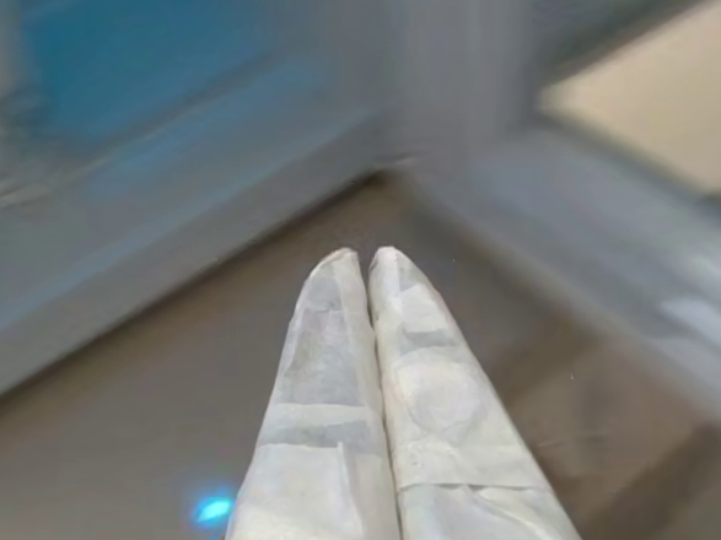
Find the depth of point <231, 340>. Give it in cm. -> 40.1 cm
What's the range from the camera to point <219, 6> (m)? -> 0.498 m
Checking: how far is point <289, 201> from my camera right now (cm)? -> 41.4 cm
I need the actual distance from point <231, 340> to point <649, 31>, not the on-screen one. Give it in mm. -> 346 mm
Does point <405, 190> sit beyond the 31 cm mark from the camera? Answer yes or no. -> yes
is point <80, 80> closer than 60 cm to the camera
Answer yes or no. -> yes
